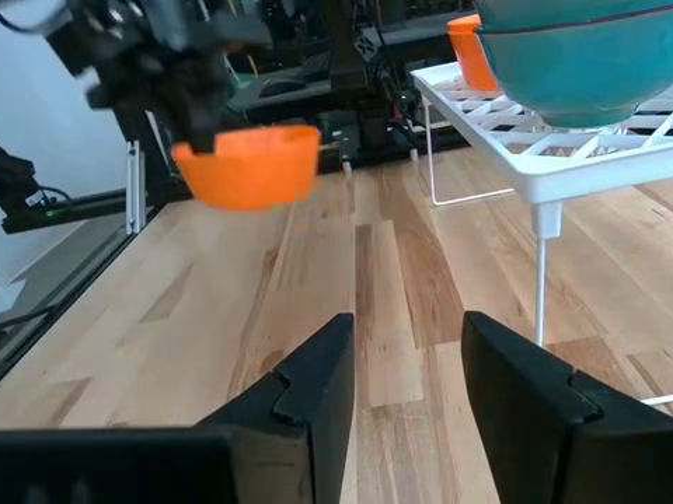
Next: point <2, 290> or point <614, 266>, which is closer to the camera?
Point <614, 266>.
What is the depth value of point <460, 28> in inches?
14.5 inches.
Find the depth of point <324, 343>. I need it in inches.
3.4 inches.
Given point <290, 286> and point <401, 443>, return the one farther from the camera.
Point <290, 286>.
